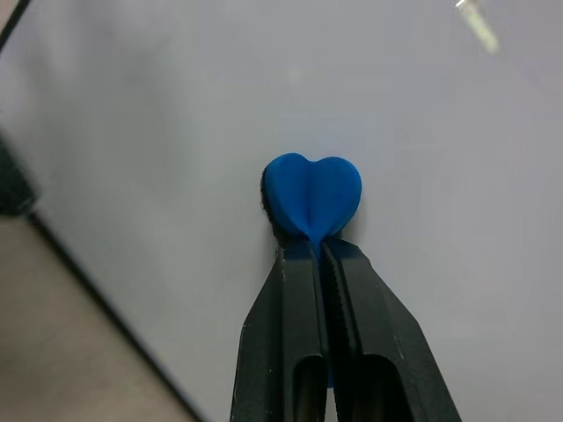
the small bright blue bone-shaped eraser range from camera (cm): 9.9
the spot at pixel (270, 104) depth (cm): 11.2
